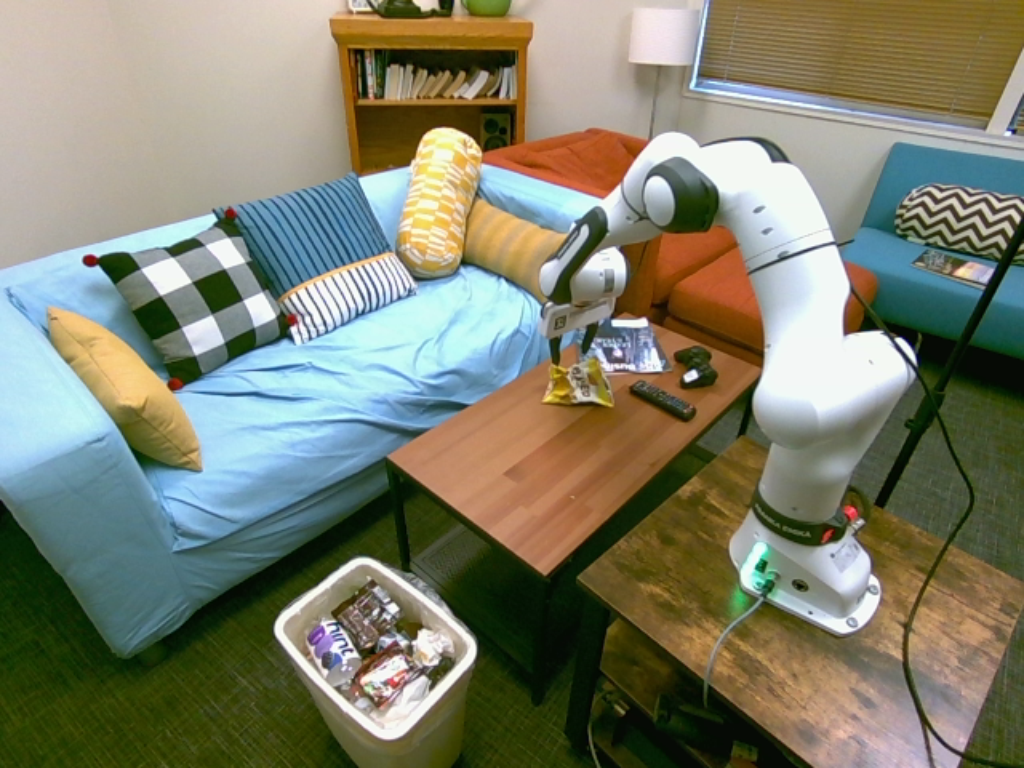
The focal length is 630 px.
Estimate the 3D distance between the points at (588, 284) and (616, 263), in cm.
7.3
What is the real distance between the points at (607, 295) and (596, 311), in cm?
18.3
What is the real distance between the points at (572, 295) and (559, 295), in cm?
2.4
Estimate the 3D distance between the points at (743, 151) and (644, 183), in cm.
16.4
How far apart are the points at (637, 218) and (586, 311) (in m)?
0.400
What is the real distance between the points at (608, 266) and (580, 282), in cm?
7.1
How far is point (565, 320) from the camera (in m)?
1.377
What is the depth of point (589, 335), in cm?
147.2
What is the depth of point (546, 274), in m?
1.209
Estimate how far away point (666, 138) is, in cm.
92.9
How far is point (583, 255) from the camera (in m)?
1.105
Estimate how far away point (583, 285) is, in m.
1.198
